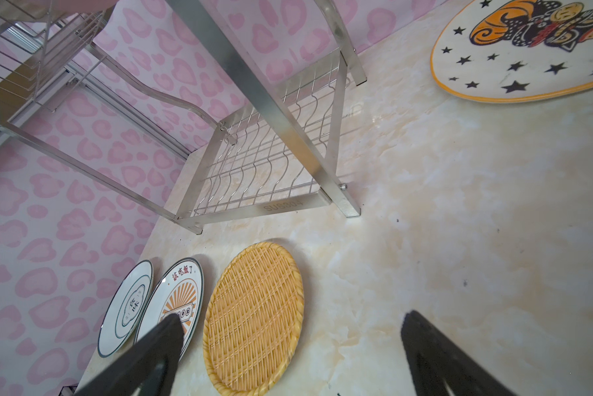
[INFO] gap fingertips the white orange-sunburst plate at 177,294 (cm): 43.9
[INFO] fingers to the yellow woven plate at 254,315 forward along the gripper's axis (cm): 14.3
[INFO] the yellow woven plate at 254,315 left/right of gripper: left
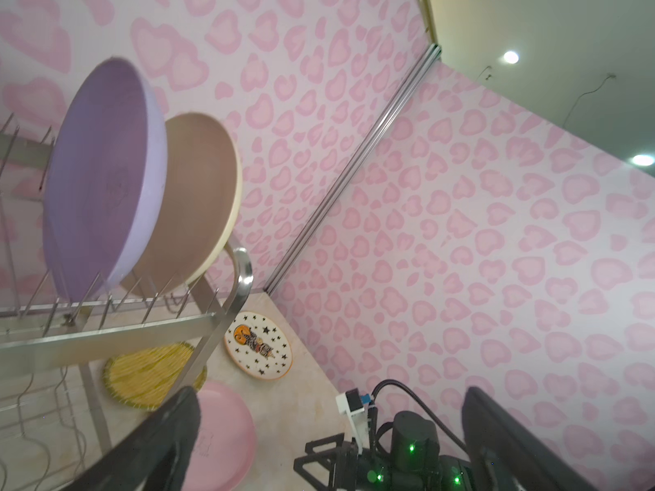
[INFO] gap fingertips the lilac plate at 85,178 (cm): 31.2
